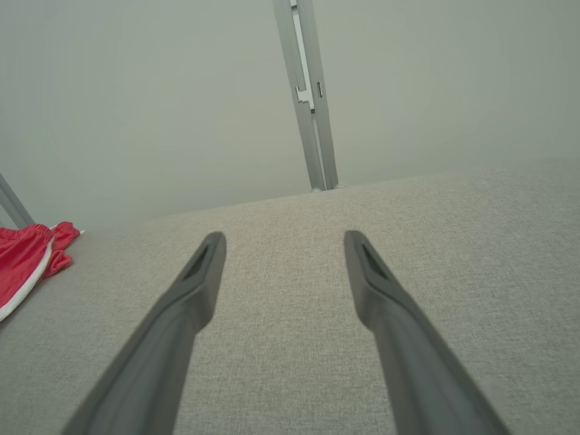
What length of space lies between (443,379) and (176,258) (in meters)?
0.383

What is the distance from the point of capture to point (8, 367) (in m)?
0.293

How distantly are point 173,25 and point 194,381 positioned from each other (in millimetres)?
726

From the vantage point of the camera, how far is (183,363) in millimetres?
69

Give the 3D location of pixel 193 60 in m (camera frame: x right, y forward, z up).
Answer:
(-0.226, 0.680, 0.370)

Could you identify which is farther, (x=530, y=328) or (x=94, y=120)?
(x=94, y=120)

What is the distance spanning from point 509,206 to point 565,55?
519 millimetres

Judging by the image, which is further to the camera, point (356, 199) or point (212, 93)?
point (212, 93)

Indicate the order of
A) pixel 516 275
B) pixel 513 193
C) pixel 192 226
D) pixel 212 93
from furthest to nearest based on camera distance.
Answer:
1. pixel 212 93
2. pixel 192 226
3. pixel 513 193
4. pixel 516 275

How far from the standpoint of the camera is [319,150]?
2.520ft

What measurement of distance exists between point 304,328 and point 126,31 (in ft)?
2.538

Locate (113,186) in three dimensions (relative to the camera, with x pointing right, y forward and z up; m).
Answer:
(-0.538, 0.872, 0.093)

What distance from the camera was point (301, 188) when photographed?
2.686 feet

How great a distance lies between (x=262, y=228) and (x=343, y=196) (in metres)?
0.143

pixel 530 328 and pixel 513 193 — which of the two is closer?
pixel 530 328

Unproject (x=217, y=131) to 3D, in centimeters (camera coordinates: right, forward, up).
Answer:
(-18.7, 76.0, 22.3)

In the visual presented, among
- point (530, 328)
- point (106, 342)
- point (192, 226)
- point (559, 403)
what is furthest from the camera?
point (192, 226)

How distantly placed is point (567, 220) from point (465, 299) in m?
0.164

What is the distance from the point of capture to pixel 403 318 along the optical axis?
0.249 feet

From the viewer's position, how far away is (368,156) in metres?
0.760

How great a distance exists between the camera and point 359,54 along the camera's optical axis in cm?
64.8

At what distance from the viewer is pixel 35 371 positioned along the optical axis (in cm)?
28.1

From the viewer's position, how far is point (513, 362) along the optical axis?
8.06 inches
